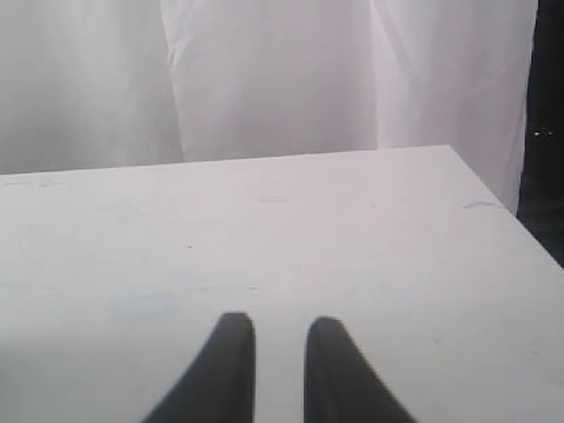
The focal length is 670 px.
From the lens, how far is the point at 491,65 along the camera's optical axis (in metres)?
0.84

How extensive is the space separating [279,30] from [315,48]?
48 millimetres

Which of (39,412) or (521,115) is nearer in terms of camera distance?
(39,412)

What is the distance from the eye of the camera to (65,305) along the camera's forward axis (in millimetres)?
508

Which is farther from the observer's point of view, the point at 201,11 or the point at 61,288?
the point at 201,11

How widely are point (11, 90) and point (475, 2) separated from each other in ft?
1.83

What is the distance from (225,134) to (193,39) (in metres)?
0.12

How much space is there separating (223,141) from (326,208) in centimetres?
24.7

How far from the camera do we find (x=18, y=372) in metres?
0.44

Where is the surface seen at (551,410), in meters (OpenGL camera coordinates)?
(0.149, -0.110, -0.379)

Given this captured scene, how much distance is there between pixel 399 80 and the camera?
2.670ft

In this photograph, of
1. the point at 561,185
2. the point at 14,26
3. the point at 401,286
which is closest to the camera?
the point at 401,286

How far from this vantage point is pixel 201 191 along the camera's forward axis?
682mm

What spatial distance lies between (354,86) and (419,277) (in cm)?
37.1

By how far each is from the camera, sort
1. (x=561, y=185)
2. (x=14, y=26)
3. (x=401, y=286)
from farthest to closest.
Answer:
1. (x=561, y=185)
2. (x=14, y=26)
3. (x=401, y=286)

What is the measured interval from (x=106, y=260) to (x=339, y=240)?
0.649 feet

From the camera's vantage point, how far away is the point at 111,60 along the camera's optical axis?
2.539ft

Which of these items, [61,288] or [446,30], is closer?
[61,288]

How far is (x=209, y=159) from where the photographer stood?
842 mm

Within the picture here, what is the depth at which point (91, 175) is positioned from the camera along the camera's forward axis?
0.74 metres

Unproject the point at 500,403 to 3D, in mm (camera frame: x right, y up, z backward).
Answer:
(124, -108, -386)

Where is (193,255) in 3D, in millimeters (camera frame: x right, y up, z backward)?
(-75, -37, -565)

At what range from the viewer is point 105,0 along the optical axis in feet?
2.44
